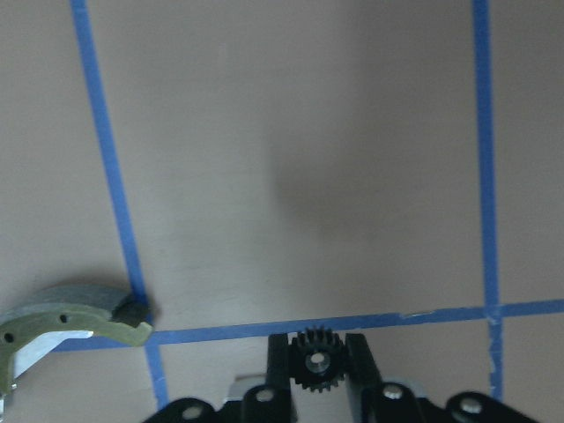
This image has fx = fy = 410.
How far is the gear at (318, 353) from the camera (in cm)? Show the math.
True size ≈ 2.2 cm
Opposite edges: (318, 329), (318, 389)
Size in pixels = 389 − 329 = 60 px
Distance from the camera = focal length × true size / size in pixels = 410 × 2.2 / 60 = 15.0 cm
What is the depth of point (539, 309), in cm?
27.5
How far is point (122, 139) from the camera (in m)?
0.255
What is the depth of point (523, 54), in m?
0.242
